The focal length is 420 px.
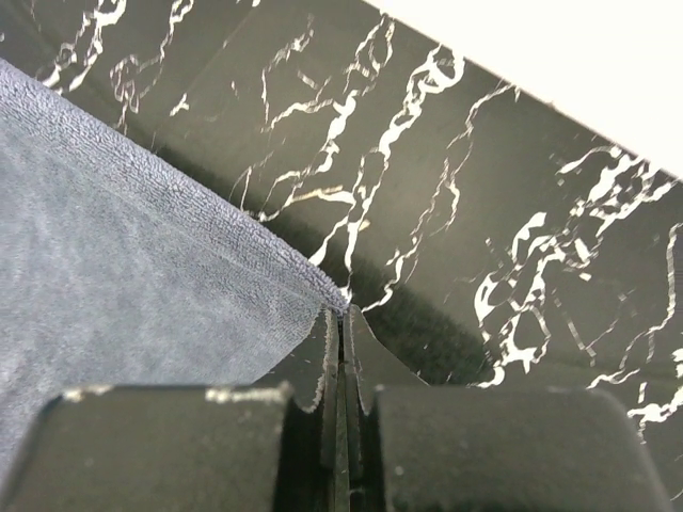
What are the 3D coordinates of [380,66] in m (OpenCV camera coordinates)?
(0.023, -0.128, 0.274)

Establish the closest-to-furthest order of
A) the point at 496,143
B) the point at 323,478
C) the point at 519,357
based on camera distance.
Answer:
the point at 323,478 < the point at 519,357 < the point at 496,143

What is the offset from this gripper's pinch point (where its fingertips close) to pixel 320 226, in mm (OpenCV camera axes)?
(-13, -40, 105)

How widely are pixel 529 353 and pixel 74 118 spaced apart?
0.261 metres

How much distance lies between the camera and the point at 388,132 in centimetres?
26.6

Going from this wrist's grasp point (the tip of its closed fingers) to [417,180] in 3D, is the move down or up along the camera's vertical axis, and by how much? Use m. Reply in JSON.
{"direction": "up", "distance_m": 0.069}

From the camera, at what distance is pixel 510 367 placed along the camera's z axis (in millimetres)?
243

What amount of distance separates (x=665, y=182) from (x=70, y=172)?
34.6 cm

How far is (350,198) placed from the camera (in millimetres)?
258

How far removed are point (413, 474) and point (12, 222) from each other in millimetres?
275

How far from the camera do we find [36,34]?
27.0cm

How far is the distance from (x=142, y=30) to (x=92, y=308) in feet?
0.606

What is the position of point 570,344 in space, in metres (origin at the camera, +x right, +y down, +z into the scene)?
(0.134, 0.050, 0.247)

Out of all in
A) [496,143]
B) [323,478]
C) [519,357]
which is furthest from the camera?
[496,143]

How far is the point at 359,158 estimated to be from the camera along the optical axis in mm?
263

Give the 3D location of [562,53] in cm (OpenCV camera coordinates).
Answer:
(13.2, -12.6, 25.1)

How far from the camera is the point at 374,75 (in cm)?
27.3

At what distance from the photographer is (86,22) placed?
27.3 cm

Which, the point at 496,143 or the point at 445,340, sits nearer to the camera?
the point at 445,340

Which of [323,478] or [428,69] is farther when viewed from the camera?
[428,69]

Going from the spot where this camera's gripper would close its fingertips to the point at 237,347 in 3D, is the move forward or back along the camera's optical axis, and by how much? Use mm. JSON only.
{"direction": "forward", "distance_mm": 61}

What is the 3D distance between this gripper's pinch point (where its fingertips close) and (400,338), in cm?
10.4

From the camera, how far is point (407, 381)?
84 mm

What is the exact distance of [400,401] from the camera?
1.30 inches

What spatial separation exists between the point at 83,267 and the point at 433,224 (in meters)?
0.200

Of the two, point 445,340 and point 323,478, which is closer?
point 323,478

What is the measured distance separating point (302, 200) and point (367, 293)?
7.0 centimetres
